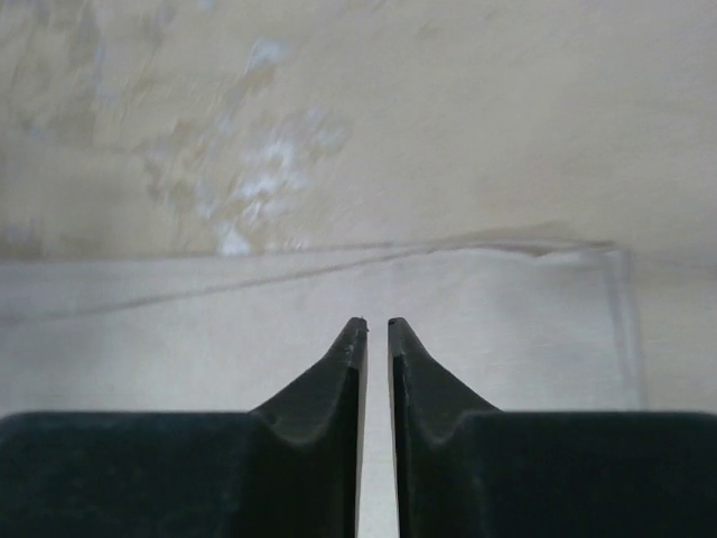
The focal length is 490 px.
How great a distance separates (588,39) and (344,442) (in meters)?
0.20

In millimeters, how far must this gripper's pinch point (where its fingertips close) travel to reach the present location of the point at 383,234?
92

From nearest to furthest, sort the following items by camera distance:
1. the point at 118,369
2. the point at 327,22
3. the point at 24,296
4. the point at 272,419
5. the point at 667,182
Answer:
the point at 272,419 → the point at 667,182 → the point at 327,22 → the point at 118,369 → the point at 24,296

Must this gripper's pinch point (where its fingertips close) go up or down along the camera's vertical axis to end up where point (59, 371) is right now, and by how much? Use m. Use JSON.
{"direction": "down", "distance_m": 0.047}

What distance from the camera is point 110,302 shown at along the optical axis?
0.30 m

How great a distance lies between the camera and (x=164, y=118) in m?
0.28

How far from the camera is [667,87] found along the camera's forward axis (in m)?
0.19

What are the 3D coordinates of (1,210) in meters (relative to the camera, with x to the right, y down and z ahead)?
(-0.231, -0.038, 0.324)

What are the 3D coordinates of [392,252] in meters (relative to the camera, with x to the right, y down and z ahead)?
(0.017, -0.008, 0.233)

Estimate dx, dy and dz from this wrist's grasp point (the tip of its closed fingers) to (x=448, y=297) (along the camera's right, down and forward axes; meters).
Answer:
(0.036, -0.004, 0.075)

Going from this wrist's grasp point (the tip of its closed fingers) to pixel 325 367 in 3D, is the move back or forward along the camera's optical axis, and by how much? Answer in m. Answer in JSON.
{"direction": "back", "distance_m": 0.047}

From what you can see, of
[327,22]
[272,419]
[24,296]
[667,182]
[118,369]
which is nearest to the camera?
[272,419]

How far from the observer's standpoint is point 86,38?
0.29m

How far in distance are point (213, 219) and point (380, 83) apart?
11.3cm

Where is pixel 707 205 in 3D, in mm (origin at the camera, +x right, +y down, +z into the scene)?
(139, -25, 186)

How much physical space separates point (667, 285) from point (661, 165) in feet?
0.16

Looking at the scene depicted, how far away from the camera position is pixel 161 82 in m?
0.28

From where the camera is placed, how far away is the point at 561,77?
20.3 centimetres

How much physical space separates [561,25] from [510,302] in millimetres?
120

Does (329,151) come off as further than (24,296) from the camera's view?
No

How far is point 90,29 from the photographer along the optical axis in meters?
0.29

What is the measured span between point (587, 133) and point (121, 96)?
25.0 cm

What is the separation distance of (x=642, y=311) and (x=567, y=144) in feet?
0.25

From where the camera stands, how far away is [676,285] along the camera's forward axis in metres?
0.19

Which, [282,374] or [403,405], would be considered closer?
[403,405]

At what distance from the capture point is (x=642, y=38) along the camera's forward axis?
0.629 feet
